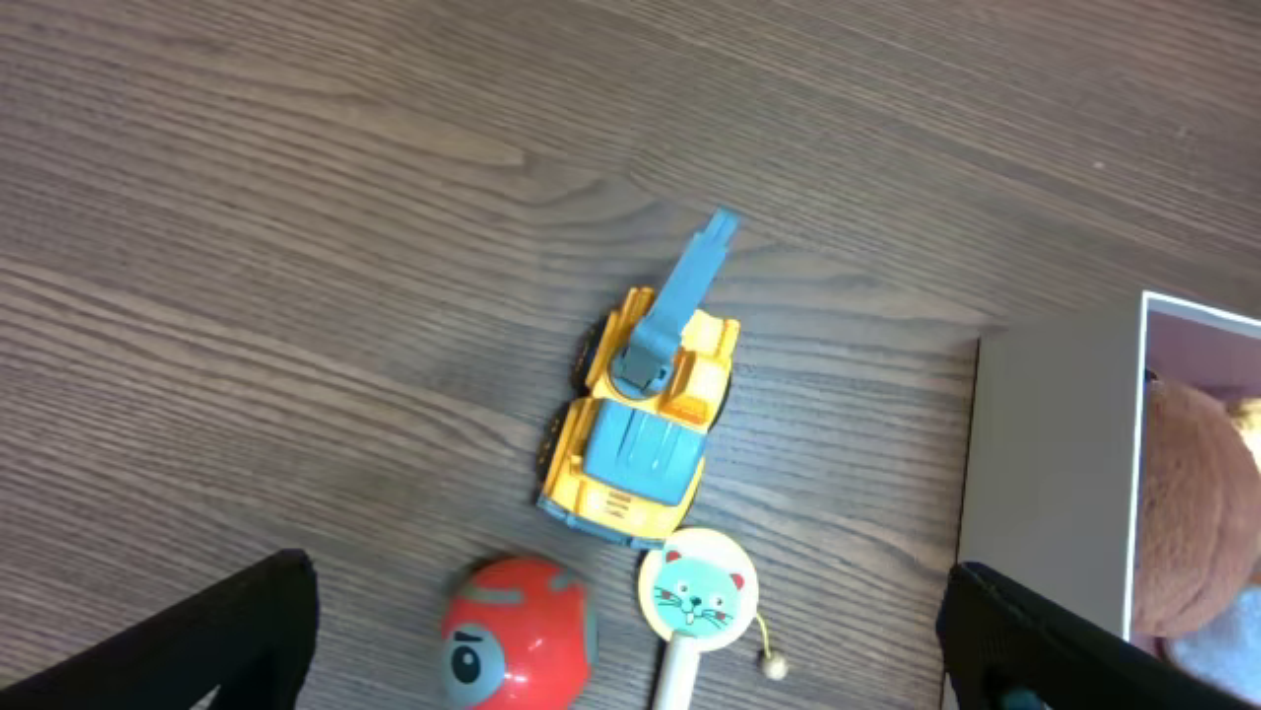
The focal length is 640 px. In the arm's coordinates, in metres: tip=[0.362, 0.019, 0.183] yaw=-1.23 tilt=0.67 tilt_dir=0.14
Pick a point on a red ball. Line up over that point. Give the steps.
Red ball: at (519, 624)
Spot straight below the gripper: (566, 520)
Offset right in the picture ≈ -0.016 m
Offset up in the picture ≈ -0.034 m
Picture right, in the arm's axes = (cos(yaw), sin(yaw)) = (cos(-1.23), sin(-1.23)) = (0.334, -0.942)
Picture up, in the arm's axes = (-sin(yaw), cos(yaw)) = (0.942, 0.334)
Move = offset right · picture right + offset up · picture up = -0.016 · (0.334, -0.942) + (-0.034) · (0.942, 0.334) = (-0.037, 0.004) m
New position = tip + move = (0.362, 0.019) + (-0.037, 0.004) = (0.325, 0.023) m
Distance to move = √((-0.037)² + 0.004²) = 0.037 m
Lined up before moving (within 0.02 m)? 0.037 ≥ 0.02, so no
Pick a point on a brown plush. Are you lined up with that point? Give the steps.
Brown plush: at (1202, 480)
Spot straight below the gripper: (566, 520)
Offset right in the picture ≈ 0.237 m
Offset up in the picture ≈ 0.019 m
Picture right, in the arm's axes = (cos(yaw), sin(yaw)) = (cos(-1.23), sin(-1.23)) = (0.334, -0.942)
Picture up, in the arm's axes = (-sin(yaw), cos(yaw)) = (0.942, 0.334)
Move = offset right · picture right + offset up · picture up = 0.237 · (0.334, -0.942) + 0.019 · (0.942, 0.334) = (0.097, -0.217) m
New position = tip + move = (0.362, 0.019) + (0.097, -0.217) = (0.459, -0.198) m
Distance to move = √(0.097² + (-0.217)²) = 0.238 m
Lined up (within 0.02 m)? 0.238 ≥ 0.02, so no
